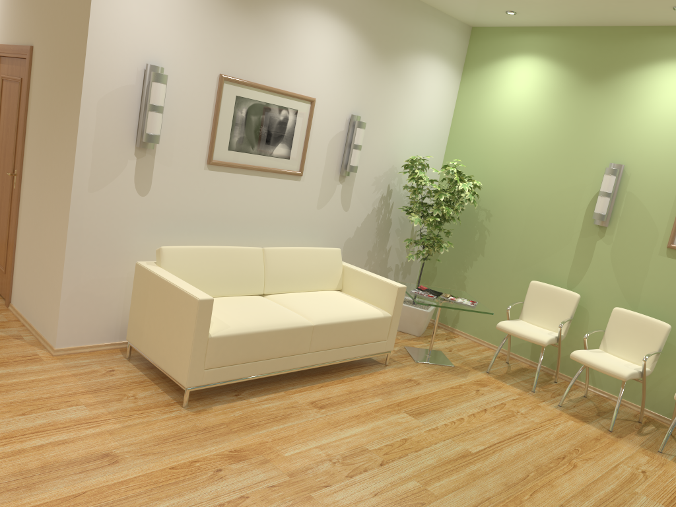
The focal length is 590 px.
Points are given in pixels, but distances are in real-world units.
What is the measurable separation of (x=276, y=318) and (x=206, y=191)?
1.22m

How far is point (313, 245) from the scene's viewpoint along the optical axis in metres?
5.66

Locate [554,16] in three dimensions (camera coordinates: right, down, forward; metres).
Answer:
(2.02, -2.22, 5.47)

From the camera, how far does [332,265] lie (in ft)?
17.6

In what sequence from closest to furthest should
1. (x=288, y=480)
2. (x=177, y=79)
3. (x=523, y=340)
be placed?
1. (x=288, y=480)
2. (x=177, y=79)
3. (x=523, y=340)

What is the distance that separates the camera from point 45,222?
430 cm

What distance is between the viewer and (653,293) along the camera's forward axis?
5175 mm

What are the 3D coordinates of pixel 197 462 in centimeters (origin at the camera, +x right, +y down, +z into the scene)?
(-77, 114, 320)

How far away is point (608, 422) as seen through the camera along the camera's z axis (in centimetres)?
488

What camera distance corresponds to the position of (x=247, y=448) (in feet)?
11.3

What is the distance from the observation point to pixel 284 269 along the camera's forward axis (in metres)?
4.95

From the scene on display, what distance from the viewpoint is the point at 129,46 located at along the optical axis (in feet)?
13.0

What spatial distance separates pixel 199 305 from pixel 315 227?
2.16 meters

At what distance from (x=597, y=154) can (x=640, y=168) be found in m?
0.42

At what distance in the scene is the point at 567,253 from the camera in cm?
572

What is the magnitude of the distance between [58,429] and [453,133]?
16.5 feet

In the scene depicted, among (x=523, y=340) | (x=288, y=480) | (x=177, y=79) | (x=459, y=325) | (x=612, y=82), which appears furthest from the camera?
(x=459, y=325)

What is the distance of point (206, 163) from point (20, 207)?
5.08 feet

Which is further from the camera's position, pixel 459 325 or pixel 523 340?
pixel 459 325

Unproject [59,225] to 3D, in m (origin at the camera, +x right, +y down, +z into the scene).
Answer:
(-1.95, -0.20, 4.11)

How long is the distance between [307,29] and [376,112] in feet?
3.81

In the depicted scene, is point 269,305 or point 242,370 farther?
point 269,305

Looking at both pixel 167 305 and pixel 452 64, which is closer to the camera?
pixel 167 305
